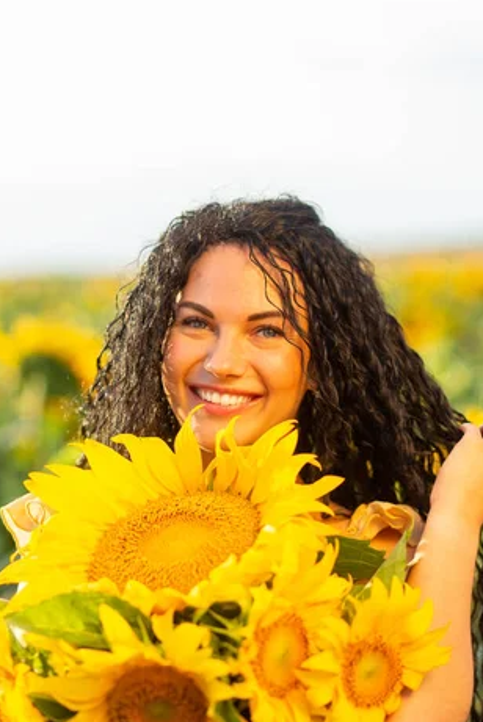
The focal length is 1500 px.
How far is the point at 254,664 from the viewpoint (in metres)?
1.54

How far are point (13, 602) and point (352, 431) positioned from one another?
0.73 metres

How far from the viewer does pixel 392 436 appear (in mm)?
2234

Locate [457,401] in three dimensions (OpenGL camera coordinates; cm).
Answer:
(80, -15, -555)

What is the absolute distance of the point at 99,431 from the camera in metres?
2.41

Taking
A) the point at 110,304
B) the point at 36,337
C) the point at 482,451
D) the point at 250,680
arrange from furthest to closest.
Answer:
the point at 110,304 → the point at 36,337 → the point at 482,451 → the point at 250,680

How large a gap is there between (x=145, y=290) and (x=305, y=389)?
305 mm

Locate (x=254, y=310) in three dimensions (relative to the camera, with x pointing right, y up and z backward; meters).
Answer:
(0.02, 0.07, -2.06)

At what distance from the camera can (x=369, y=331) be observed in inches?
89.1

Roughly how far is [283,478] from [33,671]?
13.7 inches

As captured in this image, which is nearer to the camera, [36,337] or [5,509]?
[5,509]

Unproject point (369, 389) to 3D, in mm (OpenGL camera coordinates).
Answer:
(191, -42, -2250)

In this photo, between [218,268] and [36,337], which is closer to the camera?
[218,268]

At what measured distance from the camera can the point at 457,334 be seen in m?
9.50

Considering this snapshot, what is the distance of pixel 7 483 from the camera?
5123mm

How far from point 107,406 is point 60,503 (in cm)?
63

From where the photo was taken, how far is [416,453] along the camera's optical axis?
226 cm

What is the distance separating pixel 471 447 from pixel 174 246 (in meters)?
0.55

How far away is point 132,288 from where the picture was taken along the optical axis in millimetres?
2377

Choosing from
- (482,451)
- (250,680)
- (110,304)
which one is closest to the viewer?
(250,680)

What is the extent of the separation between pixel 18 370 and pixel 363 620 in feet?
10.3

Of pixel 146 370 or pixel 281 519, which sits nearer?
pixel 281 519

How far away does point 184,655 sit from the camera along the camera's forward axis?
4.87 feet
